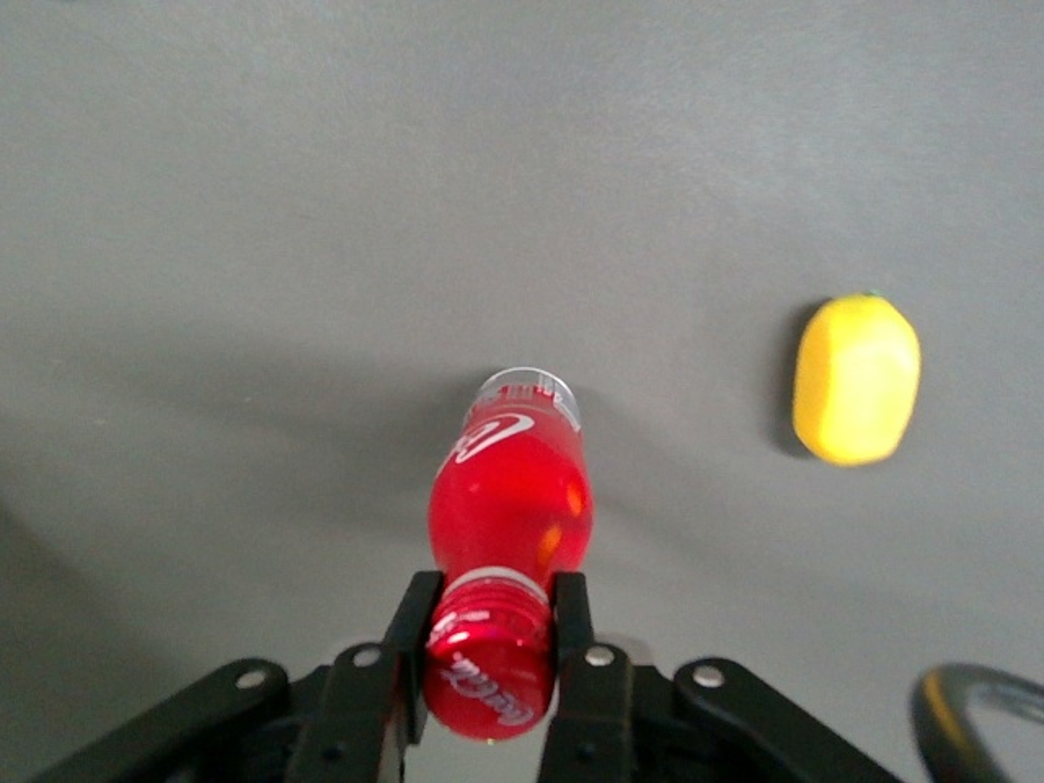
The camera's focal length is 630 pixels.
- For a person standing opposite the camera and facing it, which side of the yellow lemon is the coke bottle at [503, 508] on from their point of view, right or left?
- right
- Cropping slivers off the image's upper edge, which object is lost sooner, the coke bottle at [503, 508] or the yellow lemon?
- the yellow lemon
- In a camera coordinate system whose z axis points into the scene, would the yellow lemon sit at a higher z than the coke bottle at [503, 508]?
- yes
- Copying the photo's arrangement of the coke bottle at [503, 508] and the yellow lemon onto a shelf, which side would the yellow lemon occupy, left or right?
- right
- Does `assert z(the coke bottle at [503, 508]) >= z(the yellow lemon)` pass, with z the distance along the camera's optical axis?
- no
